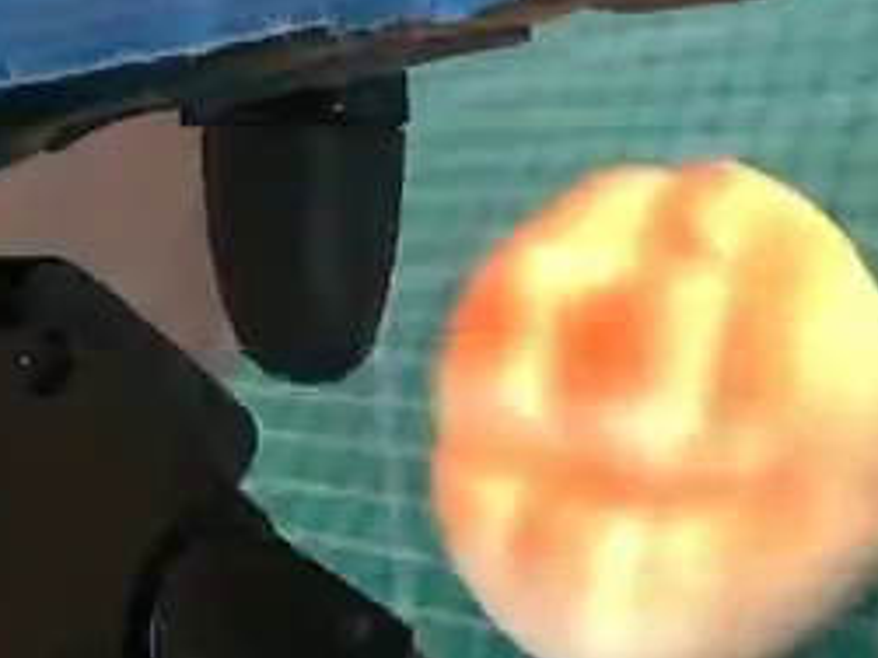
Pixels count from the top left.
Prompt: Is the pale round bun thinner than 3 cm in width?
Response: no

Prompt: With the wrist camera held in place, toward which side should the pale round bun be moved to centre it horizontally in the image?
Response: left

